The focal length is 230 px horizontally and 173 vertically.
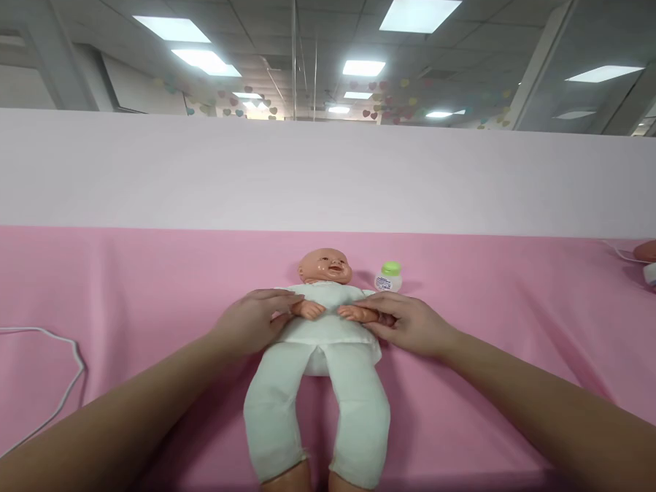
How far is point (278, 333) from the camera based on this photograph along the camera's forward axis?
0.358 metres

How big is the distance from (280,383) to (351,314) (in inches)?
5.61

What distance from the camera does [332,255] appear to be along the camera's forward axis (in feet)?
1.616

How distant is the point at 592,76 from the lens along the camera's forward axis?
1644 mm

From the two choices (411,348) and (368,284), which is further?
(368,284)

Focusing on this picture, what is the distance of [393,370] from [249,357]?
0.212 metres

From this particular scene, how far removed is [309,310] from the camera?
14.47 inches

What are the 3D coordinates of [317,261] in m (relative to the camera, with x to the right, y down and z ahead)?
(-0.022, 0.042, 0.486)

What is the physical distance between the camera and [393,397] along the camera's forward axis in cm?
32.3

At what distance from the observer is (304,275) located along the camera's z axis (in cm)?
49.0

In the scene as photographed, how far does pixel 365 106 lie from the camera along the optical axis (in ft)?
14.490

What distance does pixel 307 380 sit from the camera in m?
0.335

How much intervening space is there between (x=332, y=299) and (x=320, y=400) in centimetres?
17.8

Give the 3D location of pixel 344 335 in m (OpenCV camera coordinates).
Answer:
(0.025, 0.173, 0.347)

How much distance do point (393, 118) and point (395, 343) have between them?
94.41 inches

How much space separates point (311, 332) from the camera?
35.0 centimetres

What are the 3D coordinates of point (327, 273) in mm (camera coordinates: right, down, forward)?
(-1, 72, 458)

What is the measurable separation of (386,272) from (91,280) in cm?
70.2

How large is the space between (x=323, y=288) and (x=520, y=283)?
513 millimetres
